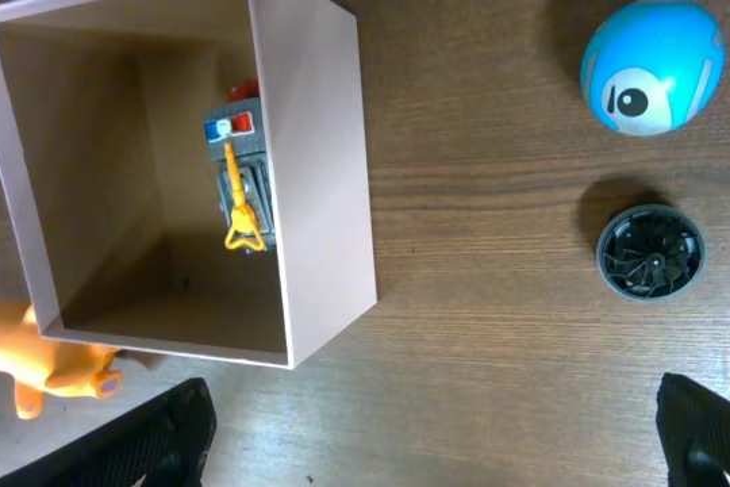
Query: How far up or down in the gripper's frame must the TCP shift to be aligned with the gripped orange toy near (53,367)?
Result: 0.161 metres down
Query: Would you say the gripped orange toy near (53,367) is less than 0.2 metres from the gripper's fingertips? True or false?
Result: false
